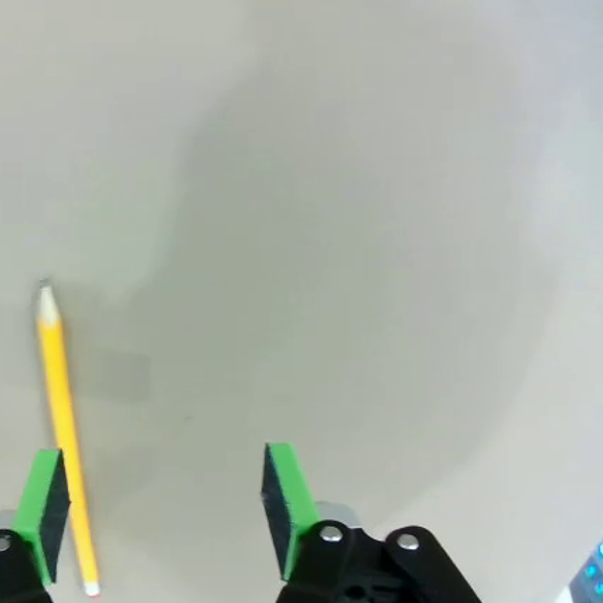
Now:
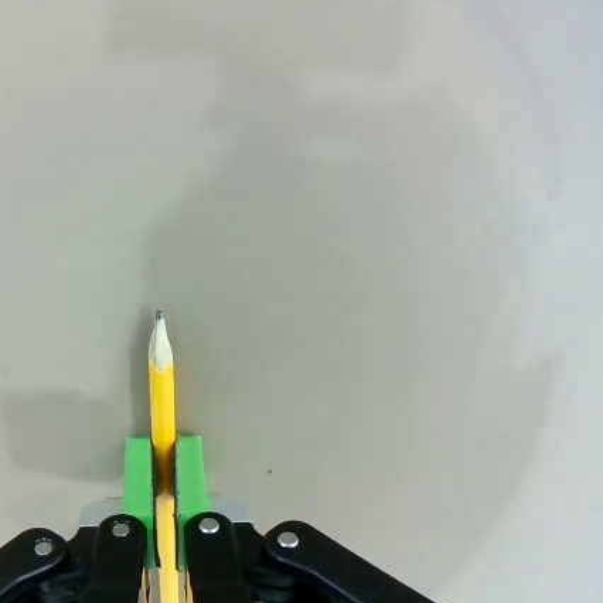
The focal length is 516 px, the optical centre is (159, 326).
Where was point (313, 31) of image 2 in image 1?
[203, 52]
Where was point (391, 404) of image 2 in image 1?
[292, 366]
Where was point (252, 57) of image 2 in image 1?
[149, 79]
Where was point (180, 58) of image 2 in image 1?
[89, 85]
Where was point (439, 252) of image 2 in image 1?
[328, 237]
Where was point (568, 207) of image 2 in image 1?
[469, 194]
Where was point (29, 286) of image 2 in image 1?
out of view
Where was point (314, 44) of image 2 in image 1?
[204, 63]
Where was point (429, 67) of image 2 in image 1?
[315, 74]
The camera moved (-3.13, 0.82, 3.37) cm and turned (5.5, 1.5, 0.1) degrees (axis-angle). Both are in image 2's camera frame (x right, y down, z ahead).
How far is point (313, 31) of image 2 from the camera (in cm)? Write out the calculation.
Match in image 1: (203, 52)
Lens distortion: too large to triangulate
Depth by eye ≈ 11.7 cm
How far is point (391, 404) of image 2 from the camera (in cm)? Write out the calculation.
Match in image 1: (292, 366)
Lens distortion: too large to triangulate
Depth by eye ≈ 15.9 cm
